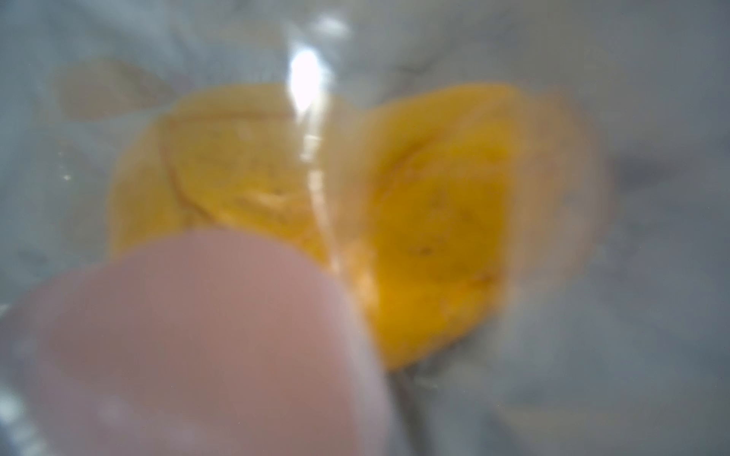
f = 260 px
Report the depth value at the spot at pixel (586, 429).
6.5 cm
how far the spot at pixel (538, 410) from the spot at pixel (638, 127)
7.0 cm
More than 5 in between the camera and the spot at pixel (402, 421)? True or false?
false
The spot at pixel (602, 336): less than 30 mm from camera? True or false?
false
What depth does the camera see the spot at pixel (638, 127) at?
5.3 cm
